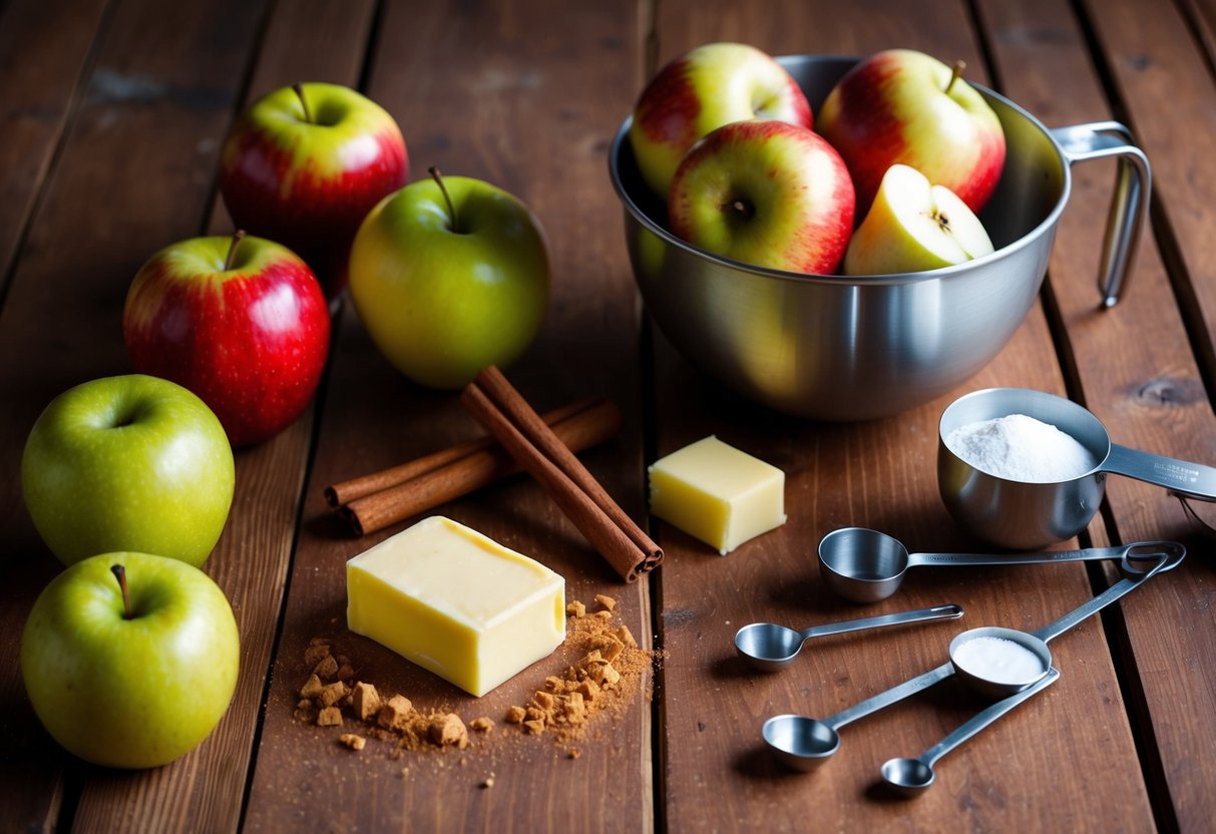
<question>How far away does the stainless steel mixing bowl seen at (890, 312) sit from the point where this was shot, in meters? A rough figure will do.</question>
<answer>~0.75 meters</answer>
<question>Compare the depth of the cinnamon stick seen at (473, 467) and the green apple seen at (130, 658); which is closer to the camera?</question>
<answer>the green apple</answer>
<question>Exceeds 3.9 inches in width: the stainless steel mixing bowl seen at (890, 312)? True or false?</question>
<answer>true</answer>
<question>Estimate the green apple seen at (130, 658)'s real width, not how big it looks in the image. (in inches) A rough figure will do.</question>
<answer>~3 inches</answer>
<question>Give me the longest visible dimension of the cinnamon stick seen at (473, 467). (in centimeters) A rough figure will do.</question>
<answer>~11 centimeters</answer>
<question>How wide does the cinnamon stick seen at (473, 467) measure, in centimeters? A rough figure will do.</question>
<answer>~2 centimeters</answer>
